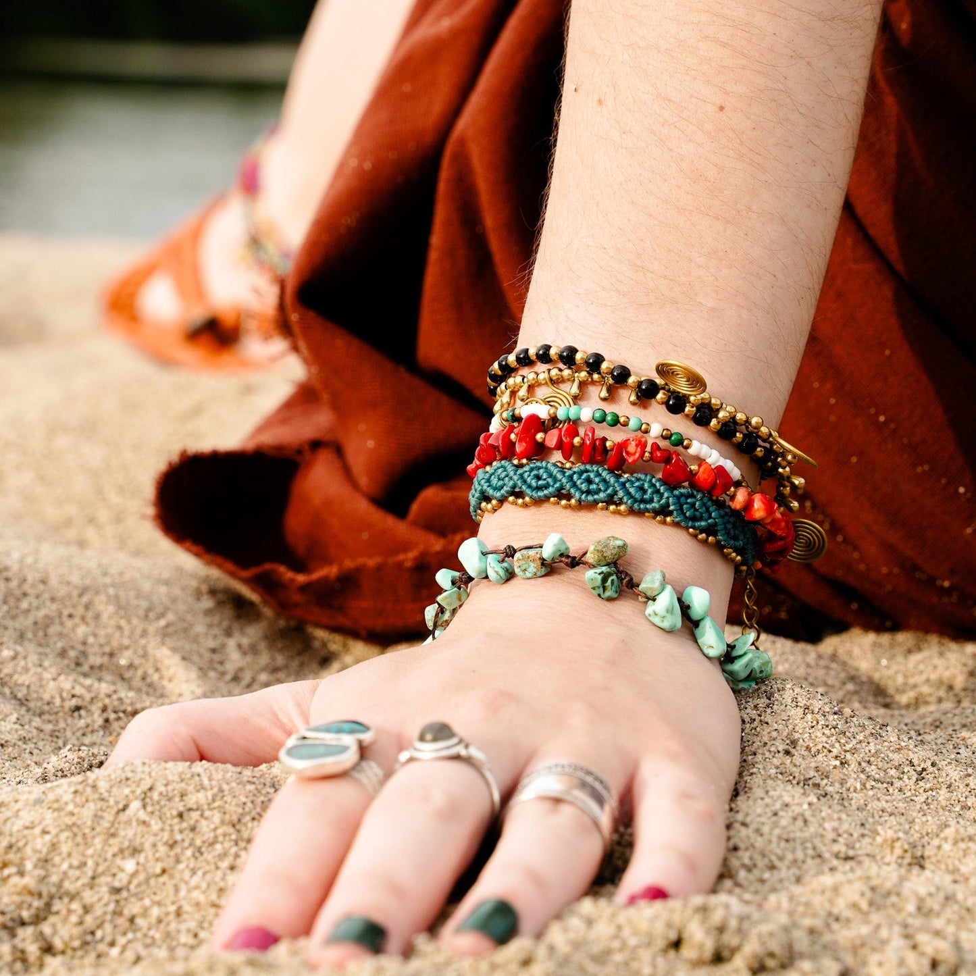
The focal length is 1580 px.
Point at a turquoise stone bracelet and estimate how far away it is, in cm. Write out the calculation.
Pixel: (605, 587)
Edges: (458, 557), (766, 654)
Apparent size = √((766 − 458)² + (654 − 557)²) = 323 px
True size ≈ 7.2 cm
Distance from the camera = focal length × true size / apparent size = 1580 × 7.2 / 323 = 35.2 cm
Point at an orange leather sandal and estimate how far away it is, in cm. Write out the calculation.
Pixel: (198, 313)
Edges: (126, 272), (276, 362)
Apparent size = √((276 − 126)² + (362 − 272)²) = 175 px
True size ≈ 10.1 cm
Distance from the camera = focal length × true size / apparent size = 1580 × 10.1 / 175 = 91.2 cm
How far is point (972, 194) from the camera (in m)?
0.43
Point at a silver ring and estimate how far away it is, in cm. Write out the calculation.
Pixel: (572, 793)
Edges: (525, 776), (618, 811)
Apparent size = √((618 − 525)² + (811 − 776)²) = 99 px
True size ≈ 1.9 cm
Distance from the camera = focal length × true size / apparent size = 1580 × 1.9 / 99 = 30.3 cm
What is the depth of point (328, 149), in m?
0.82
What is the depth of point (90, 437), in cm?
72.5
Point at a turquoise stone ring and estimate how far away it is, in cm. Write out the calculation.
Pixel: (326, 749)
Edges: (281, 763), (375, 733)
Apparent size = √((375 − 281)² + (763 − 733)²) = 99 px
True size ≈ 1.9 cm
Distance from the camera = focal length × true size / apparent size = 1580 × 1.9 / 99 = 30.3 cm
